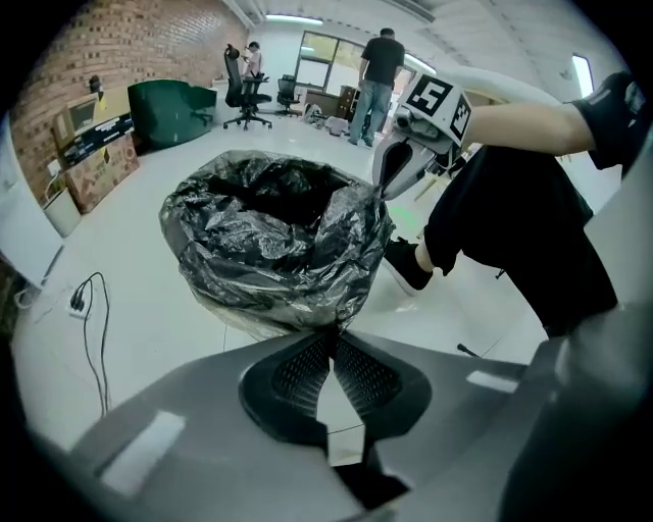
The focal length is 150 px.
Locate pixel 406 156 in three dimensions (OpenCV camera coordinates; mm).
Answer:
(120, -153, 197)

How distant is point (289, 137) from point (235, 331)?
2043 mm

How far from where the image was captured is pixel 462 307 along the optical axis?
0.516 meters

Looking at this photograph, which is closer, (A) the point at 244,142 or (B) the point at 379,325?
(B) the point at 379,325

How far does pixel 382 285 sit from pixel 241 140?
1806 mm

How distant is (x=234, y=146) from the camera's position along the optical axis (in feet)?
3.501

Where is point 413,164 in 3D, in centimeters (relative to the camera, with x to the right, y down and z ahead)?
(12.2, -13.1, 18.4)

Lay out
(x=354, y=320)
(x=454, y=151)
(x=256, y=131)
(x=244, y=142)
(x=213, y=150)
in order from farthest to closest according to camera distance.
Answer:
(x=256, y=131) > (x=244, y=142) > (x=213, y=150) > (x=354, y=320) > (x=454, y=151)

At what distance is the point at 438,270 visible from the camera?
61.9 cm

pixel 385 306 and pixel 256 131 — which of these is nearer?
pixel 385 306

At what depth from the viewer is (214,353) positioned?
0.870 feet

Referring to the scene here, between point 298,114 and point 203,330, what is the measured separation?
515.8 centimetres

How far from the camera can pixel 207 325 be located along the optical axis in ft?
0.970

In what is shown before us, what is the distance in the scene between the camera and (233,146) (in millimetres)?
1062

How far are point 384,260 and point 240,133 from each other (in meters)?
2.147

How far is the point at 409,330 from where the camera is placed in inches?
16.17

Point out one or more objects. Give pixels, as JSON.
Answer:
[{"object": "crinkled bag", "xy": [277, 240]}]

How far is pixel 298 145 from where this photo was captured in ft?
4.460
